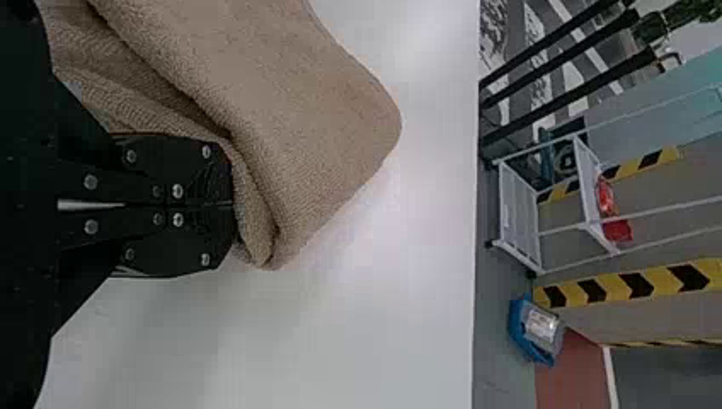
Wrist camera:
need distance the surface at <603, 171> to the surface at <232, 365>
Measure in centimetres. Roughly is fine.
231 centimetres

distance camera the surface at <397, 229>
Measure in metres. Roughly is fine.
0.32 metres

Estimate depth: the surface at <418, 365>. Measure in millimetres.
286 millimetres

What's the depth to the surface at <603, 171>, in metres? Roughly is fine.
2.03 metres

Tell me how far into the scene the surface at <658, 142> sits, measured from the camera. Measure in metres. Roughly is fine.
1.86 metres

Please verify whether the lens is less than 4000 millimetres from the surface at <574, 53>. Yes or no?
yes

